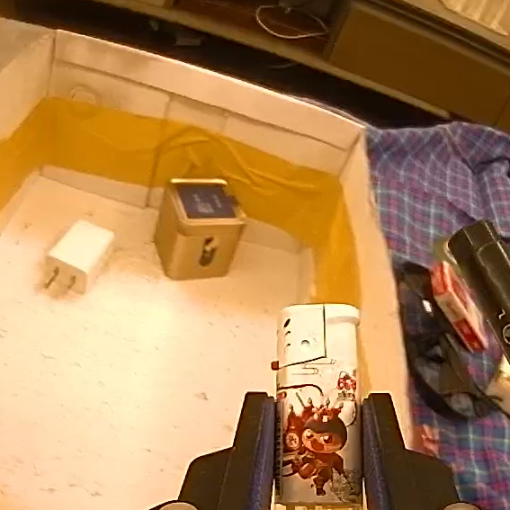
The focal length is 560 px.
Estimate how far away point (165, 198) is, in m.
0.356
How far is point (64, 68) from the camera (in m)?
0.328
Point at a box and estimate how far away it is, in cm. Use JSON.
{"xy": [202, 224], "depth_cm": 34.2}
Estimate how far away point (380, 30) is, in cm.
146.6
